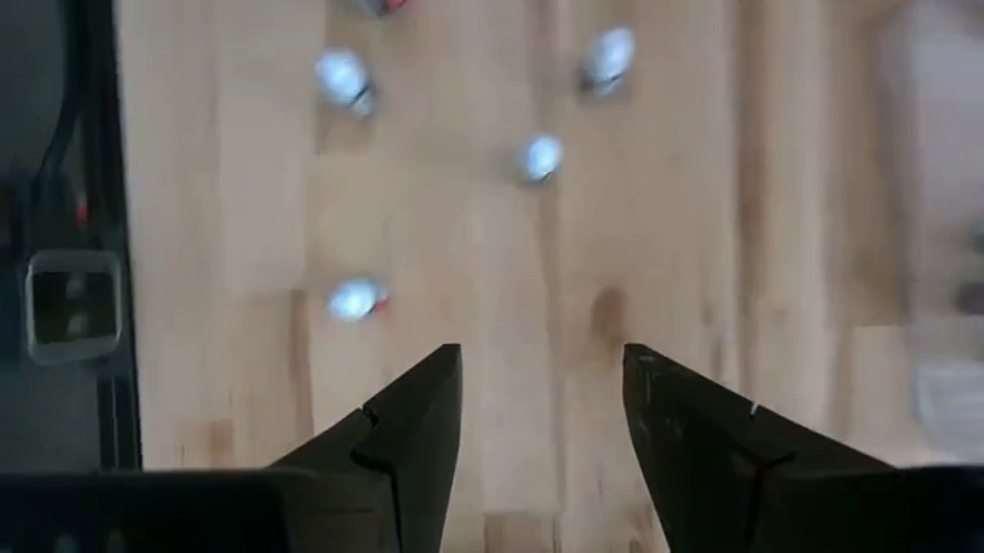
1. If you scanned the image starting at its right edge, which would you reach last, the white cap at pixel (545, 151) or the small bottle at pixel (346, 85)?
The small bottle.
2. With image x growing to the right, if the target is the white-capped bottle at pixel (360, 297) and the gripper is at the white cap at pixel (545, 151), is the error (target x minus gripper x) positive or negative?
Negative.
